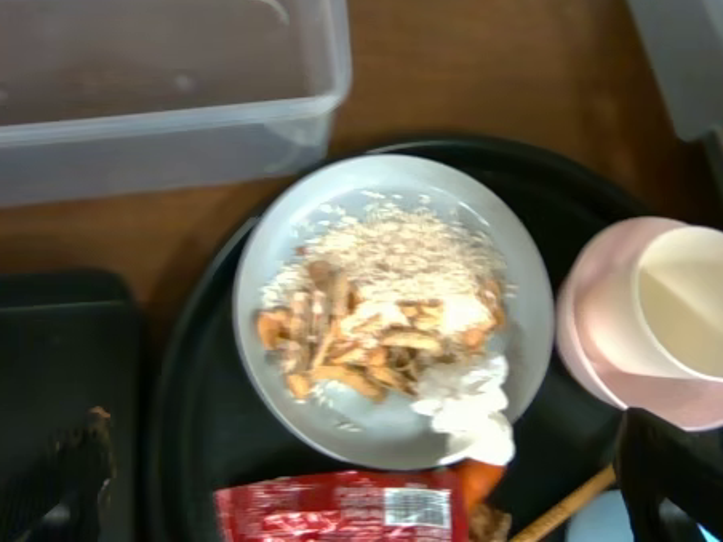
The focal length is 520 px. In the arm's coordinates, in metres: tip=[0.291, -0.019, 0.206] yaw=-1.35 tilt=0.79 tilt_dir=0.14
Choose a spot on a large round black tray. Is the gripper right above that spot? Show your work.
Large round black tray: pixel (218, 445)
Spot straight below the gripper: (331, 433)
Gap right in the image ≈ -0.062 m
Gap up in the image ≈ -0.008 m
Image right, in the arm's axes = (cos(yaw), sin(yaw)) = (cos(-1.35), sin(-1.35)) = (0.219, -0.976)
Image up, in the arm's axes = (-sin(yaw), cos(yaw)) = (0.976, 0.219)
Move = gap right × image right + gap up × image up = -0.062 × (0.219, -0.976) + (-0.008) × (0.976, 0.219) = (-0.021, 0.059) m
Target = tip + move = (0.291, -0.019) + (-0.021, 0.059) = (0.270, 0.040) m
Distance to move = √((-0.021)² + 0.059²) = 0.063 m
Lined up (within 0.02 m)? 0.063 ≥ 0.02, so no
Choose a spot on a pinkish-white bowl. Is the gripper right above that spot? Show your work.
Pinkish-white bowl: pixel (698, 405)
Spot straight below the gripper: (331, 433)
Gap right in the image ≈ 0.206 m
Gap up in the image ≈ 0.016 m
Image right, in the arm's axes = (cos(yaw), sin(yaw)) = (cos(-1.35), sin(-1.35)) = (0.219, -0.976)
Image up, in the arm's axes = (-sin(yaw), cos(yaw)) = (0.976, 0.219)
Move = gap right × image right + gap up × image up = 0.206 × (0.219, -0.976) + 0.016 × (0.976, 0.219) = (0.061, -0.198) m
Target = tip + move = (0.291, -0.019) + (0.061, -0.198) = (0.352, -0.217) m
Distance to move = √(0.061² + (-0.198)²) = 0.207 m
Lined up (within 0.02 m)? 0.207 ≥ 0.02, so no
